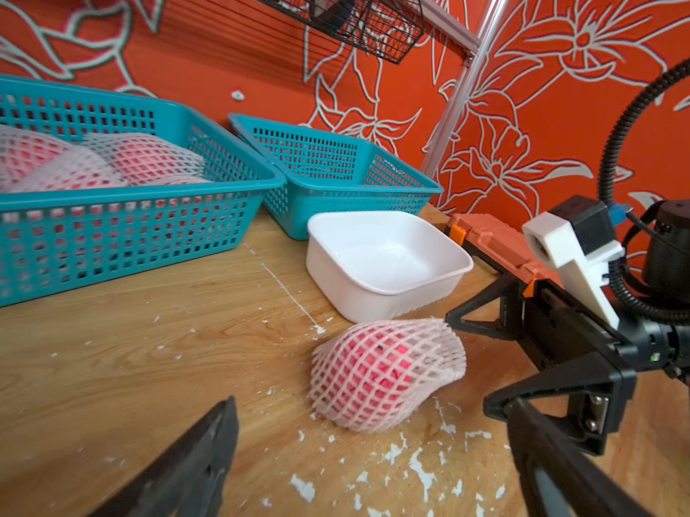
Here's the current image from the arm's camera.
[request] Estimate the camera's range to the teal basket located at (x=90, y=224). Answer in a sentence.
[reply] From the viewpoint of this photo, the teal basket located at (x=90, y=224) is 25.0 cm away.
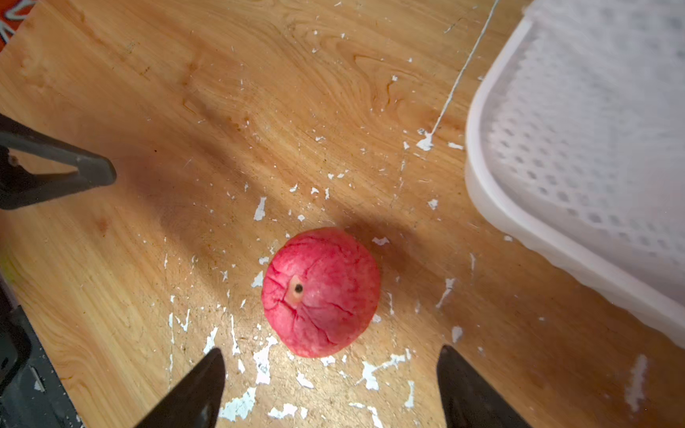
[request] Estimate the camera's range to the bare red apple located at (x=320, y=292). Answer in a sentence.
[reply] From the viewpoint of this photo, the bare red apple located at (x=320, y=292) is 13.7 cm away.
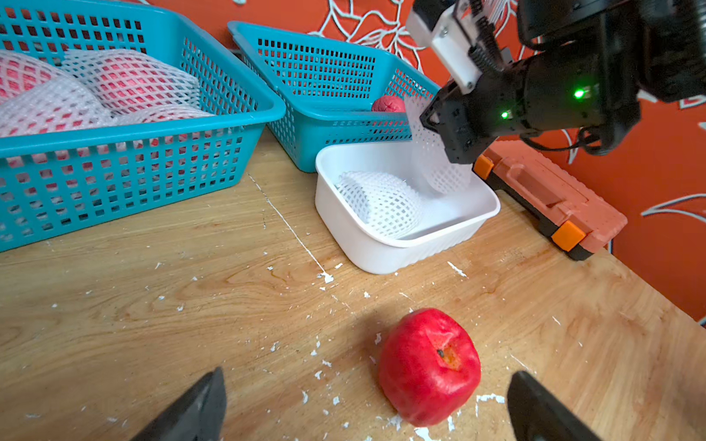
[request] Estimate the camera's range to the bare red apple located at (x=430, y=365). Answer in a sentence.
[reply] From the viewpoint of this photo, the bare red apple located at (x=430, y=365) is 19.6 cm away.
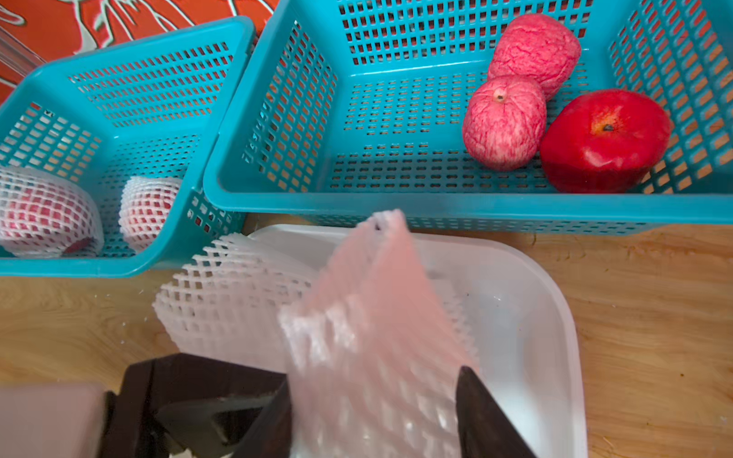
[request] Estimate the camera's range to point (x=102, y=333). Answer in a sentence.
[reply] From the viewpoint of this photo, point (x=102, y=333) is 34.6 cm away.
